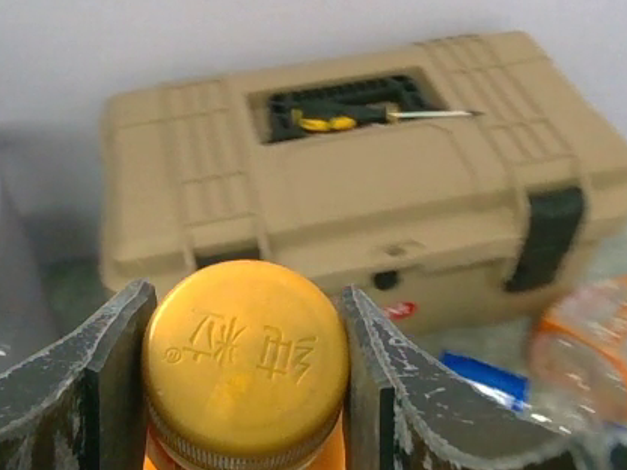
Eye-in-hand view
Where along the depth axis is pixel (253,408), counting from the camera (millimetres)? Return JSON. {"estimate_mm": 113}
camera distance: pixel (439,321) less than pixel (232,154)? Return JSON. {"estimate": false}
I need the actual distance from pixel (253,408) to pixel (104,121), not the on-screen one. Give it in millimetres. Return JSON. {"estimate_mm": 526}
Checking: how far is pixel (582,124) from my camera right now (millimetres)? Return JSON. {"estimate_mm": 554}
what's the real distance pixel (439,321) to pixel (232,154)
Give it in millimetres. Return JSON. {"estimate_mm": 265}
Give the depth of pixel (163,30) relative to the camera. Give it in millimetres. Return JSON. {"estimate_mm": 583}
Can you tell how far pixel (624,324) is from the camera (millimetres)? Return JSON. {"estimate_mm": 618}
